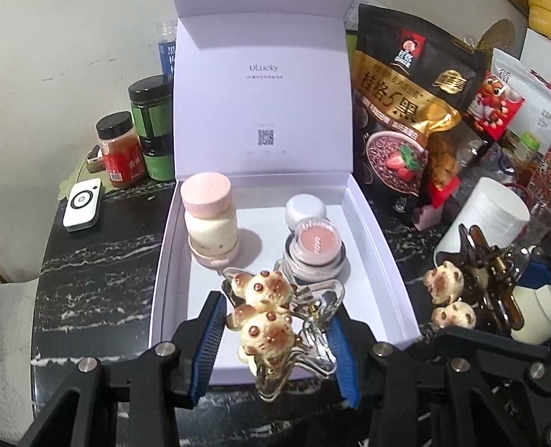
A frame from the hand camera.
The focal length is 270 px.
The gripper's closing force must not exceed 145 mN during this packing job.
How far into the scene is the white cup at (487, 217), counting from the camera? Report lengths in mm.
about 221 millimetres
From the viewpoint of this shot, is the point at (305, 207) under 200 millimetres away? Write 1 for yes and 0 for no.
0
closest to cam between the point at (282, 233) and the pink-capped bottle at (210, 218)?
the pink-capped bottle at (210, 218)
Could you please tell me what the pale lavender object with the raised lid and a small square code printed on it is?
It is an open gift box.
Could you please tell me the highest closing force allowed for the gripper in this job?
The highest closing force allowed is 145 mN.
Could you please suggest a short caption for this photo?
Gripper packing a gift box
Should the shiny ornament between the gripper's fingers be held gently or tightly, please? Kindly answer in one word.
Gently
